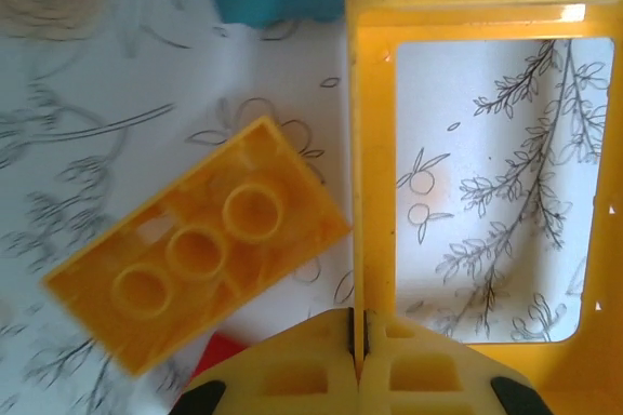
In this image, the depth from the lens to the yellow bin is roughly 11 cm.
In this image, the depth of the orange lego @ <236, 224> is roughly 9 cm.
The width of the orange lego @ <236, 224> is 3 cm.
